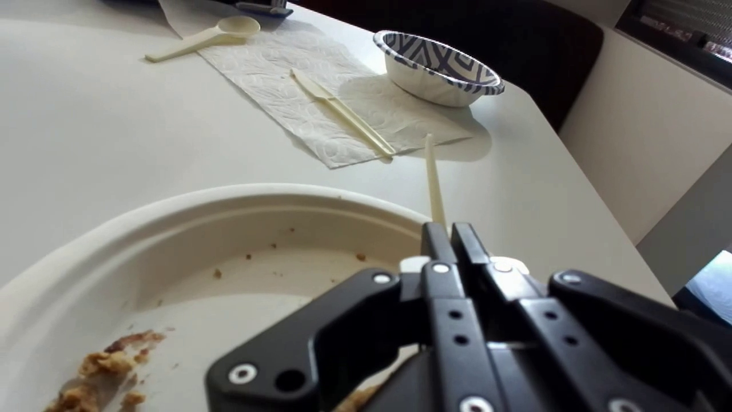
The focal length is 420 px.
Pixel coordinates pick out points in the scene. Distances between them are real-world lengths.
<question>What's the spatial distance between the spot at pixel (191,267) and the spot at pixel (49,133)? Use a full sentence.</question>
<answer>A string stretched from the spot at pixel (191,267) to the spot at pixel (49,133) would measure 11.6 cm.</answer>
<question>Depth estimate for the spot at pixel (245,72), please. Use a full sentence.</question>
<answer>The estimated depth of the spot at pixel (245,72) from the camera is 34.6 cm.</answer>
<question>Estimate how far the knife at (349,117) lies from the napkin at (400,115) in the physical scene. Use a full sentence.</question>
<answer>The distance separating the napkin at (400,115) and the knife at (349,117) is roughly 6.5 cm.</answer>
